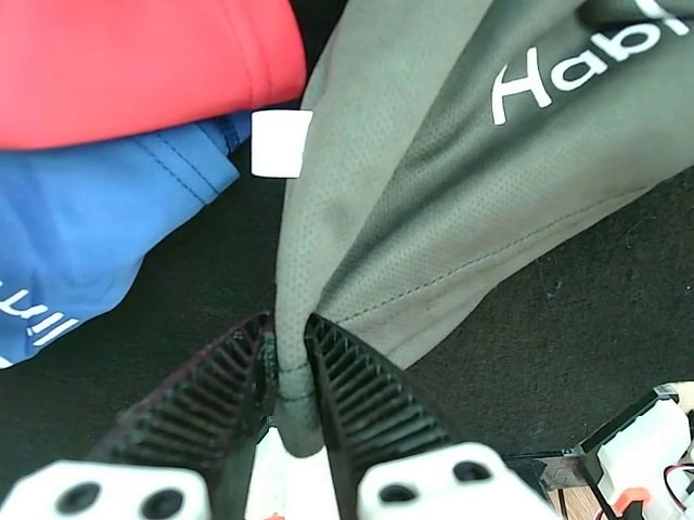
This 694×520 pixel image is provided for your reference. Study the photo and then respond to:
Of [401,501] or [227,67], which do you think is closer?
[401,501]

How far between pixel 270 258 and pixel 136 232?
2.23 inches

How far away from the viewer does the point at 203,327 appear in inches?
8.85

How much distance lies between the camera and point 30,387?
0.241 metres

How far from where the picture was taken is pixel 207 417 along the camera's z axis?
0.092 meters

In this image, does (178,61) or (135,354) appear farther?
(135,354)

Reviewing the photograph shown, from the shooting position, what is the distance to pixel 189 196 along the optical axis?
0.174m

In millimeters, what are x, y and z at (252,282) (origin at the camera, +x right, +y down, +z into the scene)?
(-36, 13, 214)

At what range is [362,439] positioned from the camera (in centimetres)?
8.8

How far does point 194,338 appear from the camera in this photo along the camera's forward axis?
0.746 feet

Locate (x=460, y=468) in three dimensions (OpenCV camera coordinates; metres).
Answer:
(0.020, 0.034, 0.078)

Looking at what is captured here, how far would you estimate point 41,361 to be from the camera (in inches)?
9.18

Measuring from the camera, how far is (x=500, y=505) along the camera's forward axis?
0.071 metres

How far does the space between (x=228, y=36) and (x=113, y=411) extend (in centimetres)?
19.3

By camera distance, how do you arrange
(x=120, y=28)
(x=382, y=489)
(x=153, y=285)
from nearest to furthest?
(x=382, y=489)
(x=120, y=28)
(x=153, y=285)

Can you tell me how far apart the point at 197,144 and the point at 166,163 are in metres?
0.012
